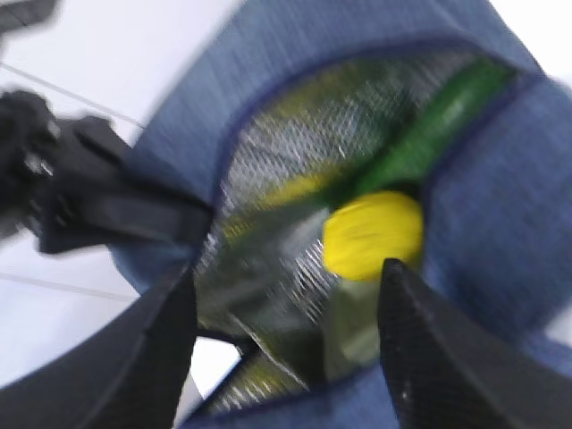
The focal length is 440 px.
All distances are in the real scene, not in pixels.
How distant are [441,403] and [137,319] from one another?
0.058 metres

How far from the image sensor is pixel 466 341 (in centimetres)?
7.9

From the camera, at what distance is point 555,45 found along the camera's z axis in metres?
0.300

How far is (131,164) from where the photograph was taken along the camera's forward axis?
0.169m

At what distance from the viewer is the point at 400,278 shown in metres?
0.104

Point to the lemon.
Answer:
(372, 233)

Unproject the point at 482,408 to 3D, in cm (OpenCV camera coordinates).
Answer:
(2.7, 2.9, 6.1)

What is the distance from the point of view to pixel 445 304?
94mm

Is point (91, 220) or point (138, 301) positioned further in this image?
point (91, 220)

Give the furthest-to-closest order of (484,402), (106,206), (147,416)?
(106,206), (147,416), (484,402)

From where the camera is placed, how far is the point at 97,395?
0.063 m

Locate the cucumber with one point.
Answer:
[433, 125]

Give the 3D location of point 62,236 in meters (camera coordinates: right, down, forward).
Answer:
(-0.082, 0.014, 0.161)

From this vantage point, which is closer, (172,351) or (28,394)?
(28,394)

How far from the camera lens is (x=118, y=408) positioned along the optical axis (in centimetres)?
6.7

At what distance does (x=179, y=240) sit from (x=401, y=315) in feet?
0.317

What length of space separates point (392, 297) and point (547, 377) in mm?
38

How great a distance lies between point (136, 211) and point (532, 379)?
134 mm

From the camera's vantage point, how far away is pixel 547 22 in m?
0.310
